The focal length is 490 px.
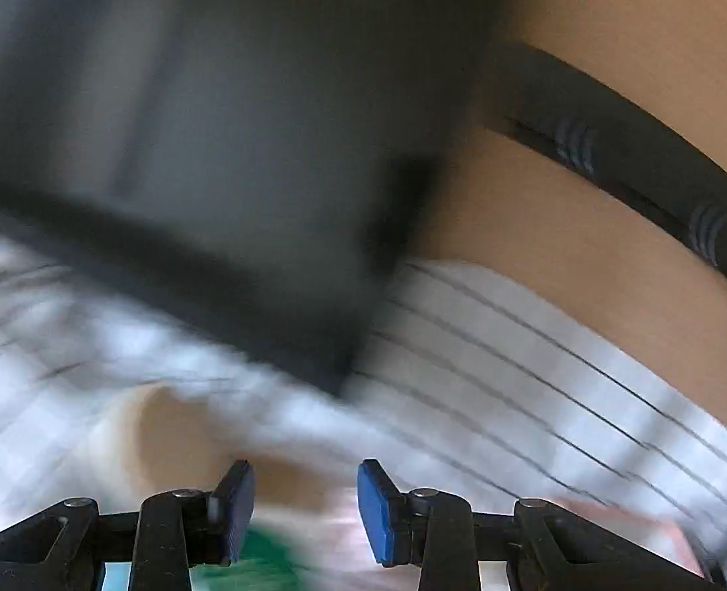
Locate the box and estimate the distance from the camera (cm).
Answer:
(626, 520), 39.9 cm

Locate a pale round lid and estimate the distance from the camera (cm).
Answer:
[164,438], 27.9 cm

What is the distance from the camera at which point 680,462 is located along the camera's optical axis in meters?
0.463

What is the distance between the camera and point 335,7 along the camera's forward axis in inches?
10.89

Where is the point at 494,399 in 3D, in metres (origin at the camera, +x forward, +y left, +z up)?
(0.444, -0.125, -0.095)

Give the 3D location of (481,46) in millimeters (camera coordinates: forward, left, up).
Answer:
(278, -77, 159)

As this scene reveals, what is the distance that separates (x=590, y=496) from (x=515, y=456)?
114mm

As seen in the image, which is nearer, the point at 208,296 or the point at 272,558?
the point at 272,558

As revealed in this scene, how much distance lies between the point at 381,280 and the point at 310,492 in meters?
0.164

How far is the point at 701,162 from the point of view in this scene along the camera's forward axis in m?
0.367

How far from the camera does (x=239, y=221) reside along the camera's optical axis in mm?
322

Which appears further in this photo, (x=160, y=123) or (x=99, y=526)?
(x=160, y=123)

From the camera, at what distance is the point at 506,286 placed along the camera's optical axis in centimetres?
45.1

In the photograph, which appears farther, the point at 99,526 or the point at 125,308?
the point at 125,308

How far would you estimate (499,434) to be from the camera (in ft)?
1.434

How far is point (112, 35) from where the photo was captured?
0.942 feet

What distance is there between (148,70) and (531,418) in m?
0.444

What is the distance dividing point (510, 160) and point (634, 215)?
132 millimetres

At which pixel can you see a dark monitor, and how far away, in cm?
(144,133), 30.9 cm

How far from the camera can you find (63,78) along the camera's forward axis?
0.298m
